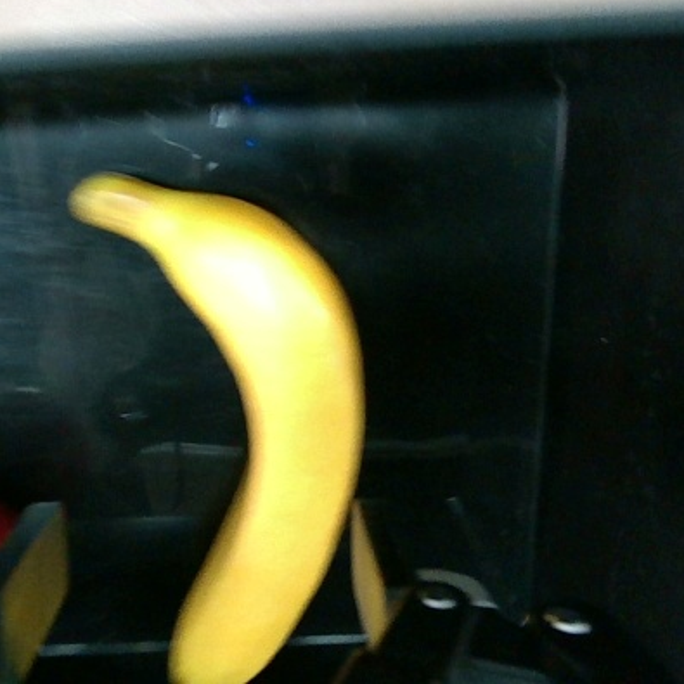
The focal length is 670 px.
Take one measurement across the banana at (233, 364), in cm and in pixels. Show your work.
Real span ≈ 15.1 cm
Edges: (197, 193), (291, 632)
Apparent span = √((291 − 197)² + (632 − 193)²) = 449 px
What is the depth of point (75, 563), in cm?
26.3
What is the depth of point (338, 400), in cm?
20.1
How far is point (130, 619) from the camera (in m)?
0.271
